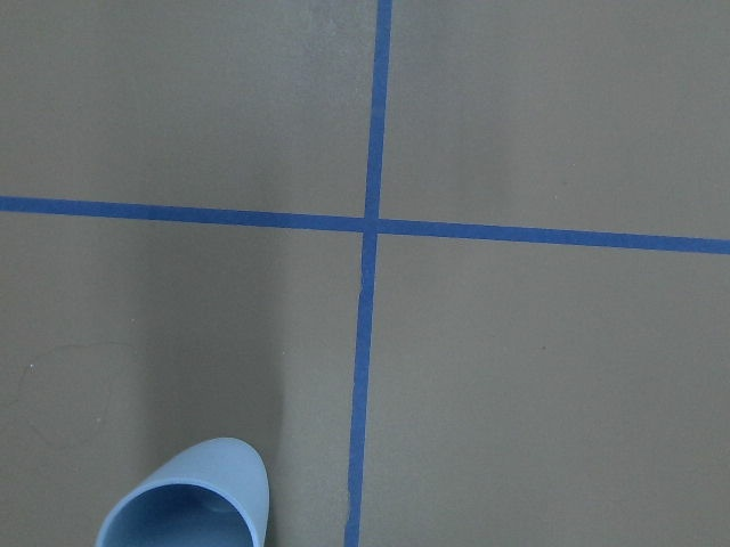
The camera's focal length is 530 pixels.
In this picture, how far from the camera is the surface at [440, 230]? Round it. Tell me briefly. Around 0.37 meters.
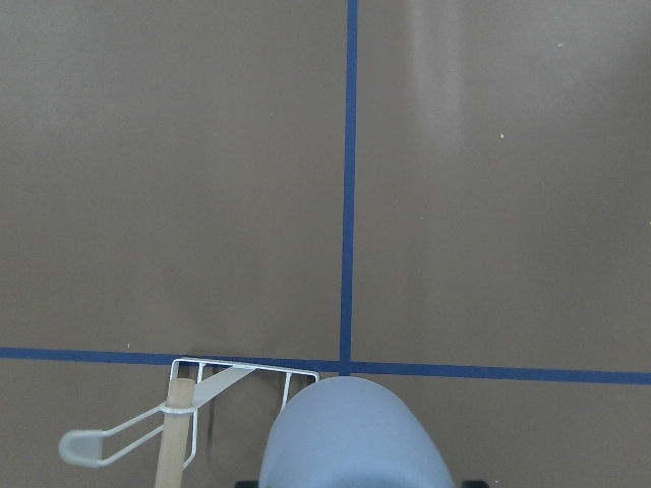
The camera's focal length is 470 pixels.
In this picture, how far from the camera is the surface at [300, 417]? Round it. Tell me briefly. Around 0.17 meters.
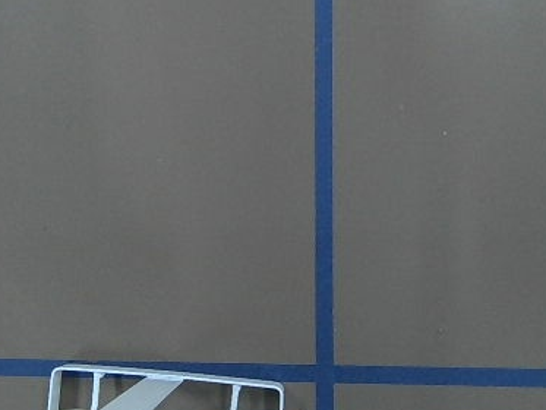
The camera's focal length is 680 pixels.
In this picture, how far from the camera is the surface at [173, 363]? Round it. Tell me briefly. Around 0.39 meters.
